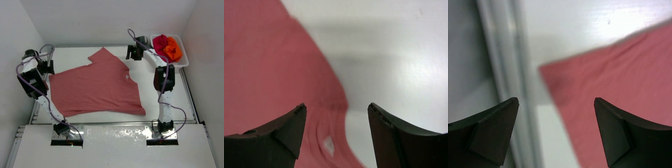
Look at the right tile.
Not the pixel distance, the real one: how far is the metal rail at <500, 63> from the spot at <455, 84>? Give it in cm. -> About 7.4 centimeters apart.
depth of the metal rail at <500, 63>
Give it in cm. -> Looks like 19.9 centimeters.
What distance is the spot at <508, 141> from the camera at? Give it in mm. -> About 125 millimeters.
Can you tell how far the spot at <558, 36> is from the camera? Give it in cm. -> I'd say 18.5 centimeters.
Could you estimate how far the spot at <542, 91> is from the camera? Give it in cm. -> 21.6 centimeters or so.
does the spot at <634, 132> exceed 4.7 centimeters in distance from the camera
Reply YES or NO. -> YES
